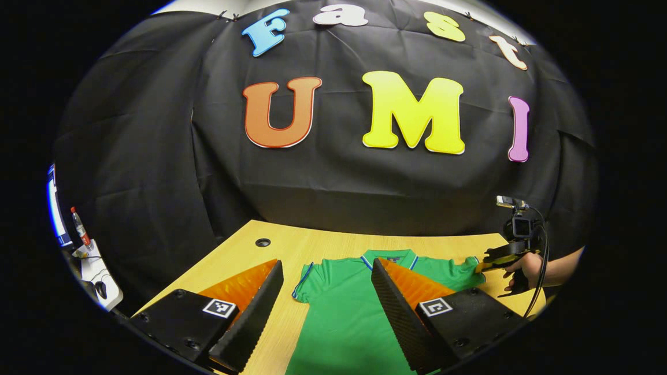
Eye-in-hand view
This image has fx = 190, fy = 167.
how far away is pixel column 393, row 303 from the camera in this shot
8.6 centimetres.

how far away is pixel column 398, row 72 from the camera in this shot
46.7 centimetres.

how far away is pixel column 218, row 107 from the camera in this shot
56.8 centimetres.

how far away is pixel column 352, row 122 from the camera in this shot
54.8 centimetres.

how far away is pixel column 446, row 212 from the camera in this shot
56.3 centimetres.

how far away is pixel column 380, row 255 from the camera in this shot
51.3 centimetres.

